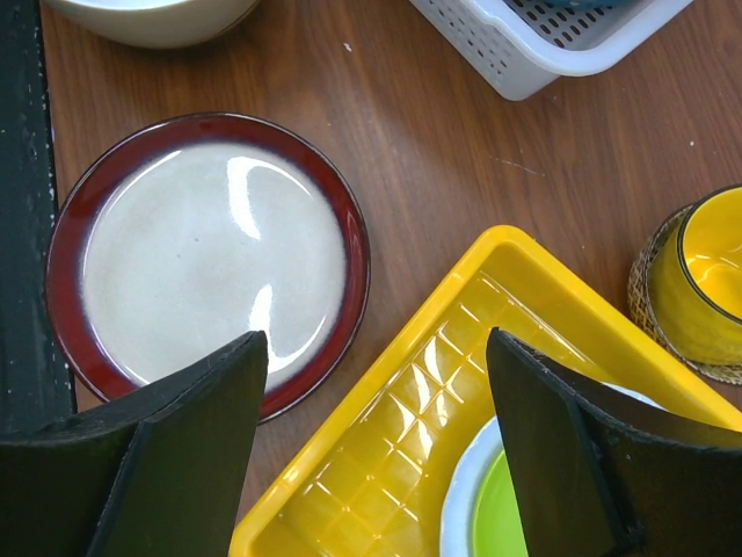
Along the tool's pointing axis, how far past the tip is the white bowl @ (151, 23)?
(A) 0.208 metres
(B) 0.746 metres
(C) 0.487 metres
(D) 0.318 metres
-> (A) 0.208 metres
How far ahead of the fingertips is the plate @ (212, 229), measured along the gripper's pointing direction?
(A) 0.078 metres
(B) 0.139 metres
(C) 0.245 metres
-> (B) 0.139 metres
How far away along the pointing direction is the red-rimmed bowl @ (101, 188) from the gripper fingertips?
(A) 0.151 metres
(B) 1.586 metres
(C) 0.331 metres
(D) 0.725 metres
-> (A) 0.151 metres
From the jaws, how far left or right is the red-rimmed bowl @ (101, 188)?
(A) 0.178 metres left
(B) 0.178 metres right
-> (A) 0.178 metres left
Sideways adjustment for the tray @ (362, 492) in metres?
-> 0.010 metres left
